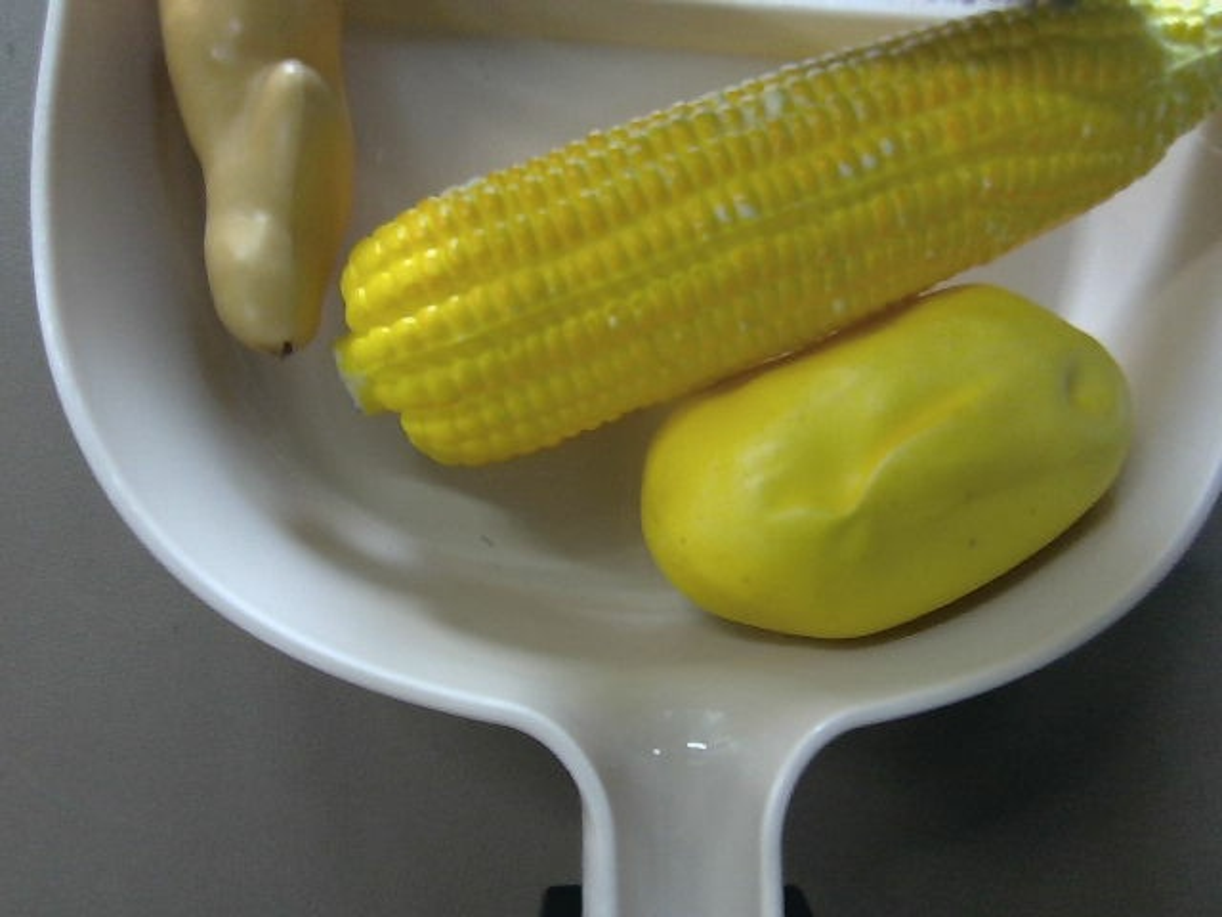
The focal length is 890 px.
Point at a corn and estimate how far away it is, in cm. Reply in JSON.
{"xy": [579, 287], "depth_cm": 14.8}
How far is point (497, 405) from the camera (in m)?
0.155
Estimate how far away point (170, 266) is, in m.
0.179
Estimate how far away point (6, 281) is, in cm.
20.4
